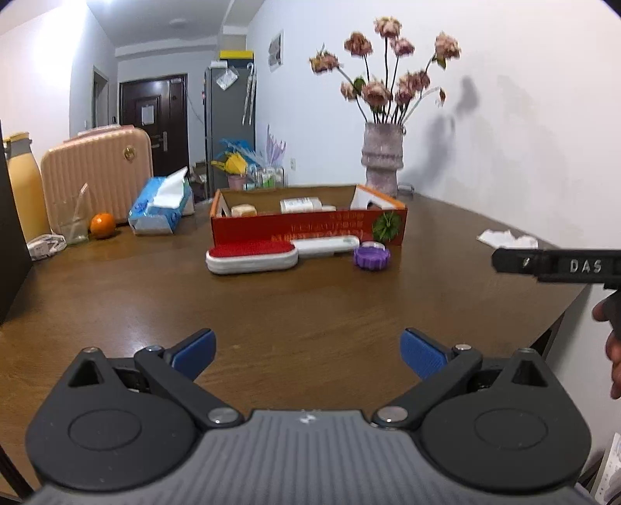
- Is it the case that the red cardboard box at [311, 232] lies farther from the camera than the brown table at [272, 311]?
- yep
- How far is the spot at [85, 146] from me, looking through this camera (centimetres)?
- about 49.2 centimetres
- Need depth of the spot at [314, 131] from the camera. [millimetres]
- about 1747 millimetres
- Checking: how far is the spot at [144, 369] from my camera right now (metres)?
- about 0.075 metres
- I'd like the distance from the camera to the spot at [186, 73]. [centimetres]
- about 376.5 centimetres
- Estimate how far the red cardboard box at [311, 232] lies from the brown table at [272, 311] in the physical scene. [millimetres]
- about 174 millimetres
